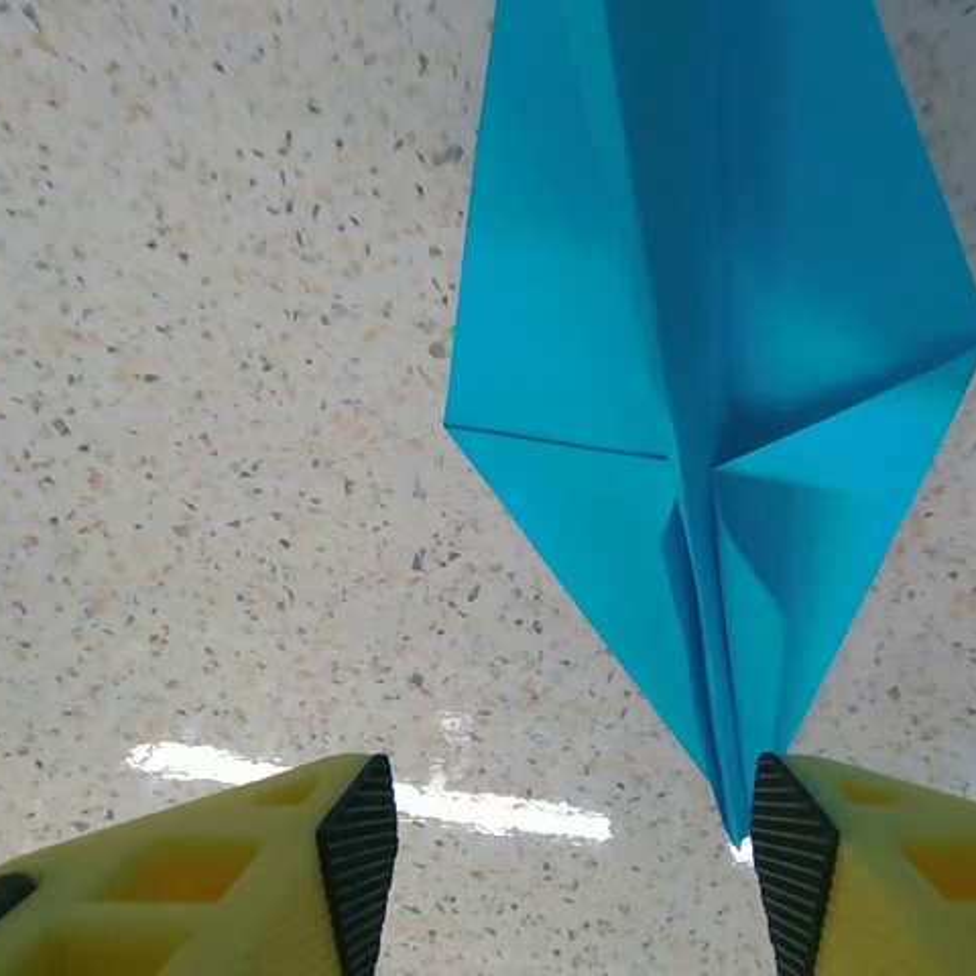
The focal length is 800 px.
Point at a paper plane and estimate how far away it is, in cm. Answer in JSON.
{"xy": [720, 348], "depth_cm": 16.1}
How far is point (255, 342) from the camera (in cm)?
19.4
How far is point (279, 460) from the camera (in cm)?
19.9
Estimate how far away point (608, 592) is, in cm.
18.0
